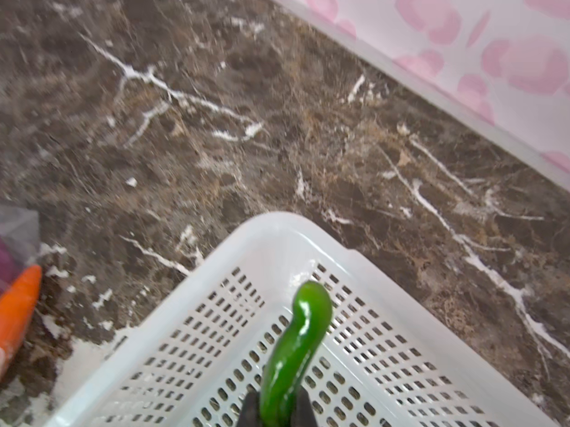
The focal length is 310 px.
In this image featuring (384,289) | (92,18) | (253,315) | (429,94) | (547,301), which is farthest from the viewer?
(92,18)

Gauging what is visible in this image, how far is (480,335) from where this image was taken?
0.271 meters

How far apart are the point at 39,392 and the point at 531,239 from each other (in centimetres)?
47.2

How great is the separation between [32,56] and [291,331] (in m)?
0.502

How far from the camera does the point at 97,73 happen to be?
15.02 inches

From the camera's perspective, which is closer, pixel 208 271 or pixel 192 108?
pixel 208 271

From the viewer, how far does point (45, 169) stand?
1.094 ft

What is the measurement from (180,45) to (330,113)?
211mm

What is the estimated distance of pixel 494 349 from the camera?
0.877ft

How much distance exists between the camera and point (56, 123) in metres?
0.355

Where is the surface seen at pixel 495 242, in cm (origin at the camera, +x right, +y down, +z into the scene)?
(20.2, 2.7, 30.3)

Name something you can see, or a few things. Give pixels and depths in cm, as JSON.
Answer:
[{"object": "green pepper", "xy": [295, 347], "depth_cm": 7.8}]

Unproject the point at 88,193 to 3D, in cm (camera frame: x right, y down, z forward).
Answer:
(-21.0, -1.9, 32.2)

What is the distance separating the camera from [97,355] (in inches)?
10.41

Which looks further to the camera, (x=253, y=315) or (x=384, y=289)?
(x=253, y=315)

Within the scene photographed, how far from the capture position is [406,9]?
357 mm

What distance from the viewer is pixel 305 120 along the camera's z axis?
35.5 cm

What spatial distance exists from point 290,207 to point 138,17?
1.071 feet
